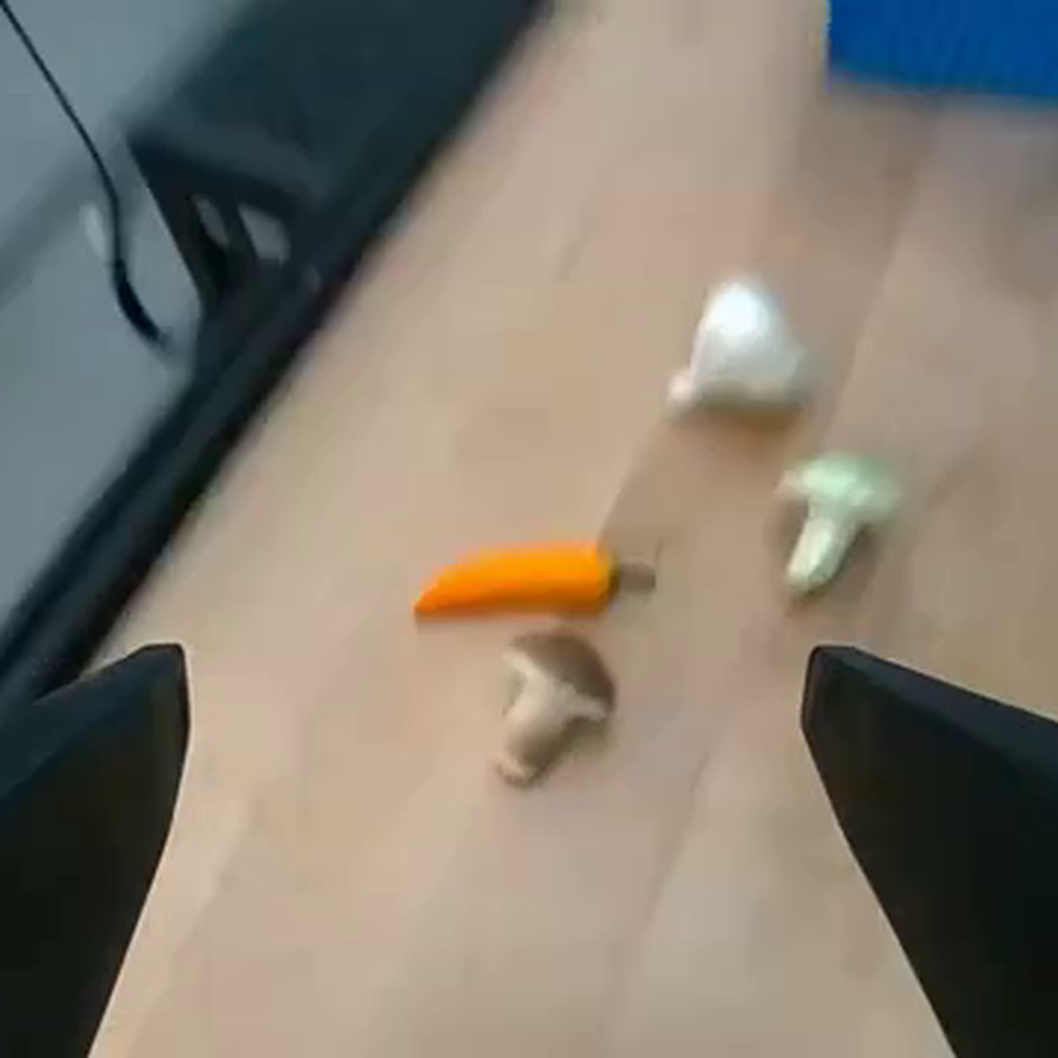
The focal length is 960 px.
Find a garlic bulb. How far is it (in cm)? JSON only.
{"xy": [736, 348], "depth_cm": 25.7}
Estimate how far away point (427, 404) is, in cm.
29.5
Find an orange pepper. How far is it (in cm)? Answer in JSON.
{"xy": [530, 577], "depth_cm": 25.0}
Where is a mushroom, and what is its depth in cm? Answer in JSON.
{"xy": [553, 700], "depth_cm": 23.8}
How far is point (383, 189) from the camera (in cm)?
33.1
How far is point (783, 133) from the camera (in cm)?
33.3
